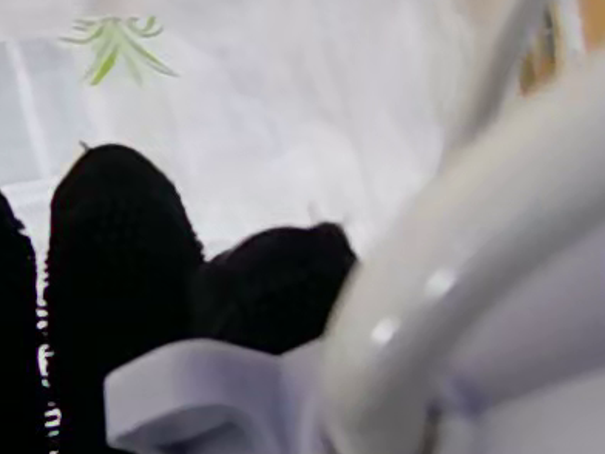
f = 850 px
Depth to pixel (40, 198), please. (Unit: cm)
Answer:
54.0 centimetres
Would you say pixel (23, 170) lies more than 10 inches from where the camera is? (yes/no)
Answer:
yes
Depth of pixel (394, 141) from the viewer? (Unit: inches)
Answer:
28.9 inches
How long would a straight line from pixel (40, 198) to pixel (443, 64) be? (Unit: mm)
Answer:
408 millimetres
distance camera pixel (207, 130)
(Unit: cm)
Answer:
62.1 centimetres
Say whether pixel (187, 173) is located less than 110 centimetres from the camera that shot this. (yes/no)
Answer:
yes
